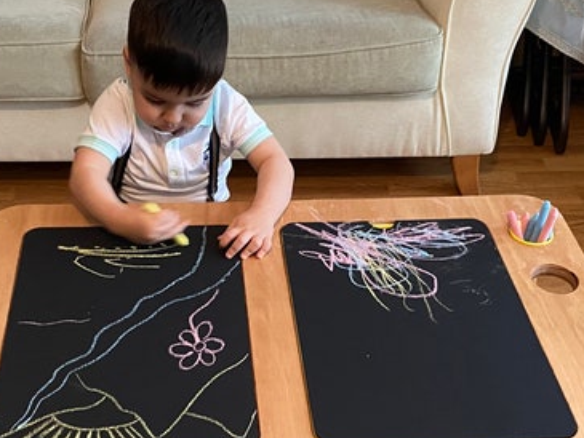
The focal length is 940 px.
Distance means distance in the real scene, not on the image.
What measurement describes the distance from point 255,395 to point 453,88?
49.0 inches

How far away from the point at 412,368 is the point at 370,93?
107cm

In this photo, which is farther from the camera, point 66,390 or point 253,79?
point 253,79

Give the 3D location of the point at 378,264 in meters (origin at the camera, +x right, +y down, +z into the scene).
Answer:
(0.12, 0.06, 1.27)

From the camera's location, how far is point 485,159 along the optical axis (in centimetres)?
245

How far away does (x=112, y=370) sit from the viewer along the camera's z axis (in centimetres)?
107

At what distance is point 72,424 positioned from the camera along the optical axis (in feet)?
3.25

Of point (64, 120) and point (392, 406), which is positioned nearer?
point (392, 406)

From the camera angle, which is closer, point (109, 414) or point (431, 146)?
point (109, 414)

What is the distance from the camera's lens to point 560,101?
97.0 inches

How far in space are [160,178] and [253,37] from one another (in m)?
0.58

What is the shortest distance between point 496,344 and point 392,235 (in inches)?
10.1

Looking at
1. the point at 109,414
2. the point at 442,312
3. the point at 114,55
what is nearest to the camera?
the point at 109,414

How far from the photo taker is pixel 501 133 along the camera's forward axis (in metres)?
2.59

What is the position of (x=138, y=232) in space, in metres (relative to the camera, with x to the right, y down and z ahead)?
(-0.21, 0.02, 1.28)

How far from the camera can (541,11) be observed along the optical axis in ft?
7.43

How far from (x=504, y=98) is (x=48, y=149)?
133cm

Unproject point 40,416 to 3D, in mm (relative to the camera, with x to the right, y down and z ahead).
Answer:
(-272, 214, 997)

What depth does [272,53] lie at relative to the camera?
6.51ft

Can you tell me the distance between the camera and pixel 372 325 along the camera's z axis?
116 cm

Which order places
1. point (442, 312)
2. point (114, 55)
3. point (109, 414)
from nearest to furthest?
point (109, 414) → point (442, 312) → point (114, 55)

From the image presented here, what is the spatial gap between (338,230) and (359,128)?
828mm

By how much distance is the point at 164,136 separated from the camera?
4.76ft
